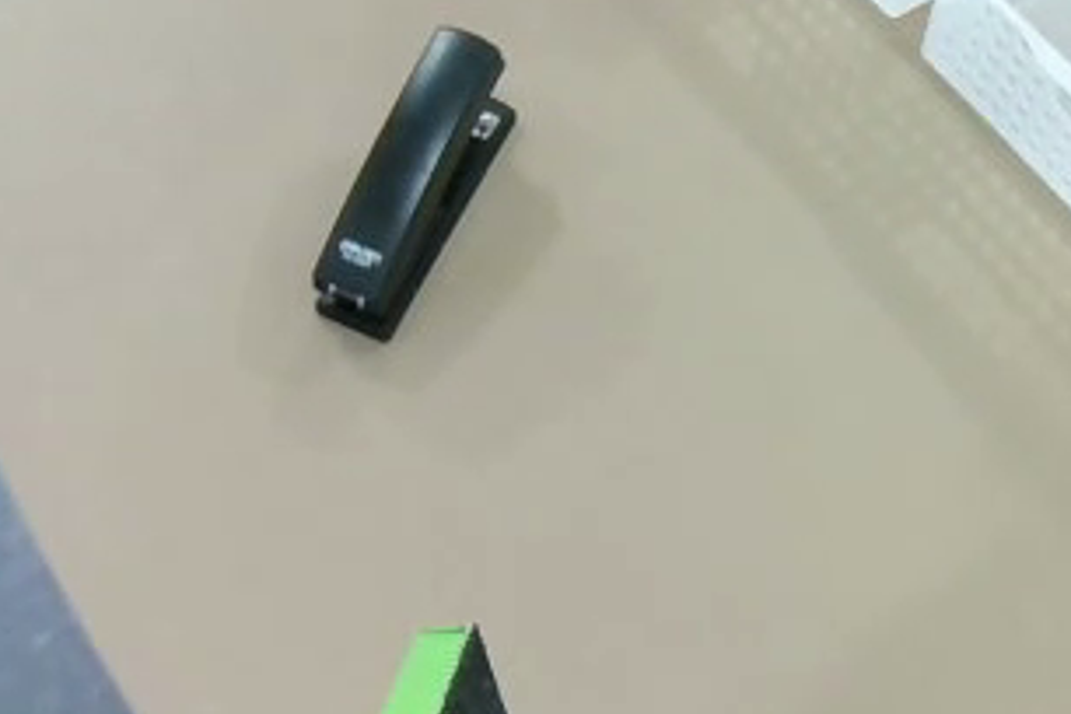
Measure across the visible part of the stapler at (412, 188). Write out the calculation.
Actual size ≈ 12.2 cm
Edges: (340, 322), (493, 42)
Apparent size = √((493 − 340)² + (322 − 42)²) = 319 px
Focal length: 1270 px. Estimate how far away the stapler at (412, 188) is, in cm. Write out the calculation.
Depth = focal length × actual size / apparent size = 1270 × 12.2 / 319 = 48.6 cm
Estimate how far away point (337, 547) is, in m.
0.44
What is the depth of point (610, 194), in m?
0.53
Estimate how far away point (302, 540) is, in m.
0.44
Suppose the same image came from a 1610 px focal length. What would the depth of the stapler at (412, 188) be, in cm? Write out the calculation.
Depth = focal length × actual size / apparent size = 1610 × 12.2 / 319 = 61.6 cm
